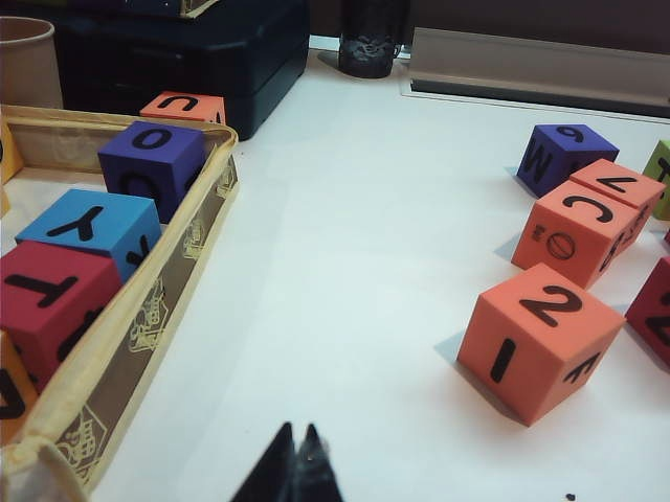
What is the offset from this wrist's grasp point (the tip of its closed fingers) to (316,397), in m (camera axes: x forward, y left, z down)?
(0.143, 0.004, 0.035)

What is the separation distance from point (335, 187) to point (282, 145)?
8.7cm

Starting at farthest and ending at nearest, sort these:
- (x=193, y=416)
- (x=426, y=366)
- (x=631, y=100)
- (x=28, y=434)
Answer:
1. (x=631, y=100)
2. (x=426, y=366)
3. (x=193, y=416)
4. (x=28, y=434)

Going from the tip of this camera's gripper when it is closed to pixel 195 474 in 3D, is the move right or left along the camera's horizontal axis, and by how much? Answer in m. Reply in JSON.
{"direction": "left", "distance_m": 0.054}

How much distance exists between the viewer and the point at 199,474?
0.667 feet

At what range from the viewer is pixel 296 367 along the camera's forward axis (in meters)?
0.251

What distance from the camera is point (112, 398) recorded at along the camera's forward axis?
0.674 ft

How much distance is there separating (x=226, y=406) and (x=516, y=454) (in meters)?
0.139

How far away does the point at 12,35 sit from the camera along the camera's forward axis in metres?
0.377

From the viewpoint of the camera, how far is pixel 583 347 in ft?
0.696

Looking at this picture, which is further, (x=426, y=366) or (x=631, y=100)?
(x=631, y=100)

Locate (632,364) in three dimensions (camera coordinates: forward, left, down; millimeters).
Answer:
(274, -166, 65)

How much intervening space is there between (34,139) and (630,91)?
2.380ft

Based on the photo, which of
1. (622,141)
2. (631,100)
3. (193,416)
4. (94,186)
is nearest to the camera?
(193,416)

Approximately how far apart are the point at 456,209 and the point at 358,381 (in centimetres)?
19.5

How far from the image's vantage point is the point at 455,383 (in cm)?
25.2

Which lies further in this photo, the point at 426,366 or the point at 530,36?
the point at 530,36

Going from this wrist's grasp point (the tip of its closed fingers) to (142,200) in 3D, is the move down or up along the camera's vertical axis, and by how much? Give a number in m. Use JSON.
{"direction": "up", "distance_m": 0.067}

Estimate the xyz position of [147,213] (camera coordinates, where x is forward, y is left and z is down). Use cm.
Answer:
(26.4, 10.9, -2.1)

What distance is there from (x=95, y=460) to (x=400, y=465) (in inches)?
5.04

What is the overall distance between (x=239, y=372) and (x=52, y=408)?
0.093m

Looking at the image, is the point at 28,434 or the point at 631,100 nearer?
the point at 28,434

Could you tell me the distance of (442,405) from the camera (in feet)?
0.789

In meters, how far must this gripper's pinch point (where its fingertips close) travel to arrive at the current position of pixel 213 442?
0.138

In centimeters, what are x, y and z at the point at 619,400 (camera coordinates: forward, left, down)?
(25.3, -14.6, 7.9)

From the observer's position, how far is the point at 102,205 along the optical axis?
26.2 cm

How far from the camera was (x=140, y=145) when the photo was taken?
0.317 meters
